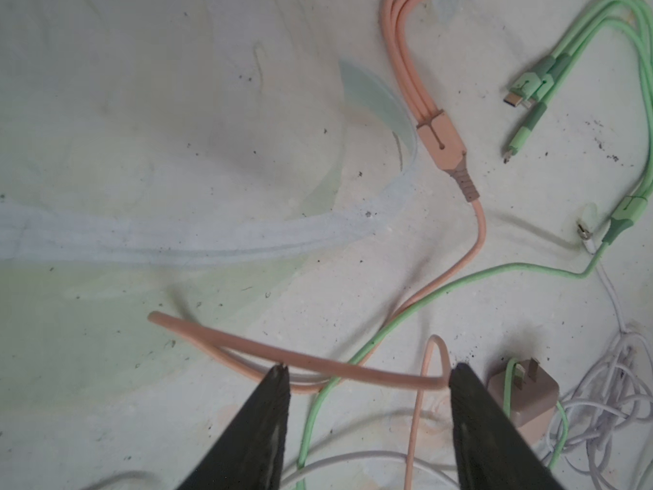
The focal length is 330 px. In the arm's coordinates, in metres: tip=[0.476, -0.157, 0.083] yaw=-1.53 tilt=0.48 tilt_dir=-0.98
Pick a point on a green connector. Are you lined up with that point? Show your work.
Green connector: pixel (632, 205)
Going straight down, the gripper lands at: (309, 282)
Gap right in the image ≈ 0.234 m
Gap up in the image ≈ 0.014 m
Image right, in the arm's axes = (cos(yaw), sin(yaw)) = (cos(-1.53), sin(-1.53)) = (0.041, -0.999)
Image up, in the arm's axes = (-sin(yaw), cos(yaw)) = (0.999, 0.041)
Move = gap right × image right + gap up × image up = 0.234 × (0.041, -0.999) + 0.014 × (0.999, 0.041) = (0.024, -0.233) m
Target = tip + move = (0.476, -0.157) + (0.024, -0.233) = (0.500, -0.390) m
Length of the move = √(0.024² + (-0.233)²) = 0.234 m
Lined up (within 0.02 m)? 0.234 ≥ 0.02, so no
